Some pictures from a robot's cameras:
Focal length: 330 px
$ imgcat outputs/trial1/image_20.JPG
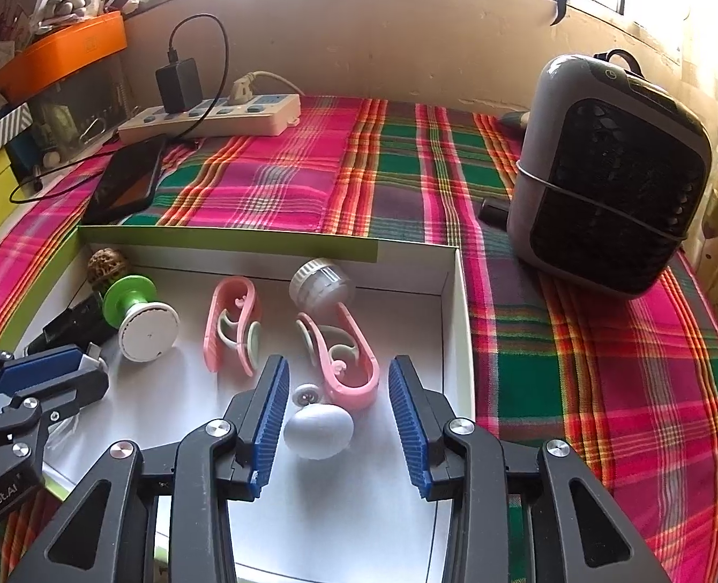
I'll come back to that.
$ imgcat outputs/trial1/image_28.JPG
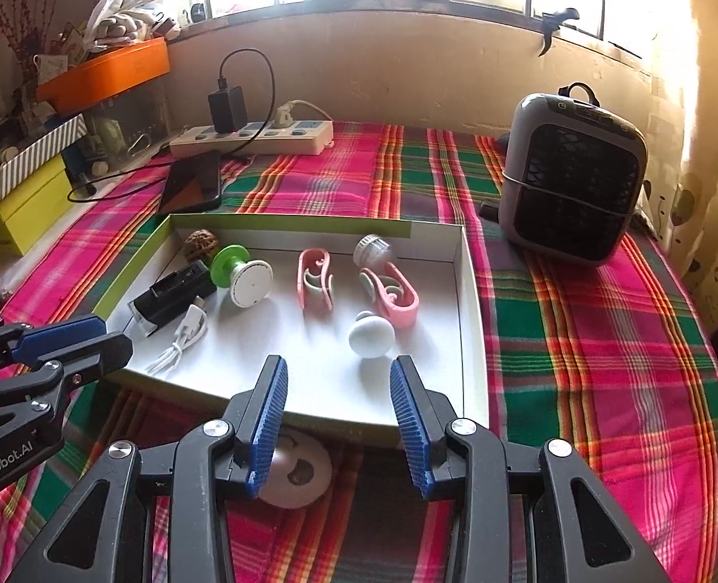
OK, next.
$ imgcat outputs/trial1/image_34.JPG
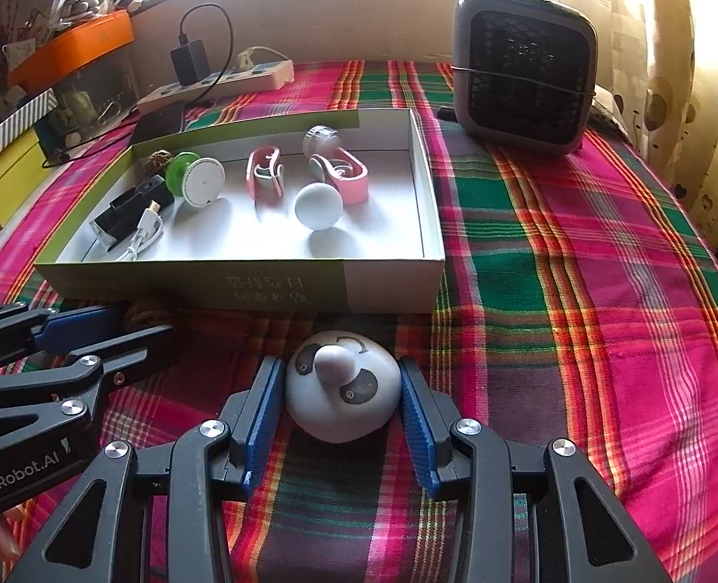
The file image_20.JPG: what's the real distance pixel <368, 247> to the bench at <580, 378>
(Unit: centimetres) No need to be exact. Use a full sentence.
The Euclidean distance from pixel <368, 247> to the bench at <580, 378> measures 13 cm.
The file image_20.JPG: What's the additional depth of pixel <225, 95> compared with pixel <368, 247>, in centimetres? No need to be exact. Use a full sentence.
From the camera, pixel <225, 95> is more distant than pixel <368, 247> by 28 cm.
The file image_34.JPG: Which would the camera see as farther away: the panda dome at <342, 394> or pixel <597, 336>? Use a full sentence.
Of the pair the panda dome at <342, 394> and pixel <597, 336>, the one farther out is pixel <597, 336>.
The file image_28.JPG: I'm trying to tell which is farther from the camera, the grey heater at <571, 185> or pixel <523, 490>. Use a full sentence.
Of the grey heater at <571, 185> and pixel <523, 490>, the camera is farther from the grey heater at <571, 185>.
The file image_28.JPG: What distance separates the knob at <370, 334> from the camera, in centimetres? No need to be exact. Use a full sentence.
The z-distance from the camera to the knob at <370, 334> is 18 cm.
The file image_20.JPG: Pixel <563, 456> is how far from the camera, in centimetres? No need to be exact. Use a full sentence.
Seen from the camera, pixel <563, 456> lies at a depth of 7 cm.
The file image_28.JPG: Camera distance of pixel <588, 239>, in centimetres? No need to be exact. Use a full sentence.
Pixel <588, 239> is at a depth of 22 cm.
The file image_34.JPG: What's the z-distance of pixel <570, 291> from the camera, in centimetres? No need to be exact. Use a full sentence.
In camera coordinates, pixel <570, 291> has a depth of 15 cm.
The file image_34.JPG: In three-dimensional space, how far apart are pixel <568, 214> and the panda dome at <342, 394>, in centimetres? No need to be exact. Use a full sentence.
The segment joining pixel <568, 214> and the panda dome at <342, 394> has a length of 19 cm.
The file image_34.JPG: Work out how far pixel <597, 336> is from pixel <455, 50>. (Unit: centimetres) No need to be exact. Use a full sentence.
Going straight from pixel <597, 336> to pixel <455, 50> covers 22 cm.
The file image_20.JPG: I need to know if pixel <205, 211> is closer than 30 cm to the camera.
Yes
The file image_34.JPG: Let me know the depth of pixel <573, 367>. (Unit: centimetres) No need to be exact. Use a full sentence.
Along the camera's viewing axis, pixel <573, 367> is 12 cm out.
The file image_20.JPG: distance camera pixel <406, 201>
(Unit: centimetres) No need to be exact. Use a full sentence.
Pixel <406, 201> is at a depth of 23 cm.
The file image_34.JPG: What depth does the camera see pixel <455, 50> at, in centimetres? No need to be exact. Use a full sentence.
Pixel <455, 50> appears at a camera distance of 20 cm.
